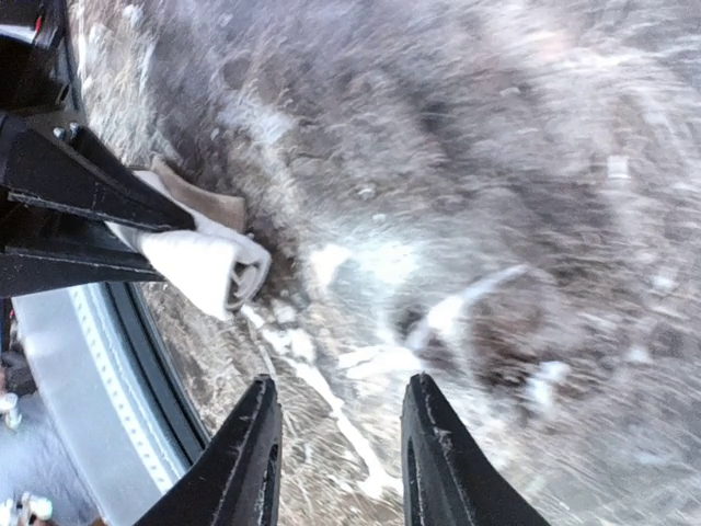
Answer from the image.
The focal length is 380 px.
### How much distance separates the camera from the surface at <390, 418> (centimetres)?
12.2 centimetres

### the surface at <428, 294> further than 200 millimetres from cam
no

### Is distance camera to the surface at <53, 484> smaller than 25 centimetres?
no

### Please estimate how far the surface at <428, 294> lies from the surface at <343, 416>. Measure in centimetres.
6.0 centimetres

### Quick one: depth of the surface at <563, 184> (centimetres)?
8.3 centimetres

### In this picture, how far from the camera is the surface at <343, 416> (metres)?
0.133 metres

